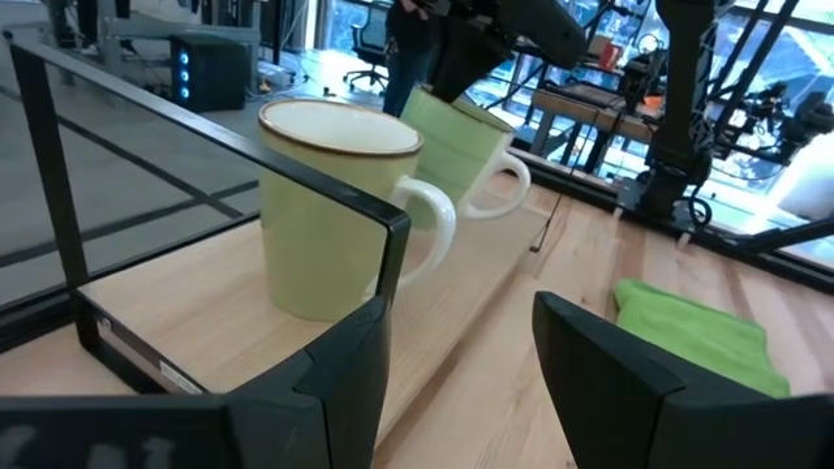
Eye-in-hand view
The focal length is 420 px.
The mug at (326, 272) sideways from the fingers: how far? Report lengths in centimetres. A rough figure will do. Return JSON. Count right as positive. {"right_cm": -7}
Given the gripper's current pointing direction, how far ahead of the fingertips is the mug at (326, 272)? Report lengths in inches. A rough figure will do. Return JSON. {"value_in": 5}
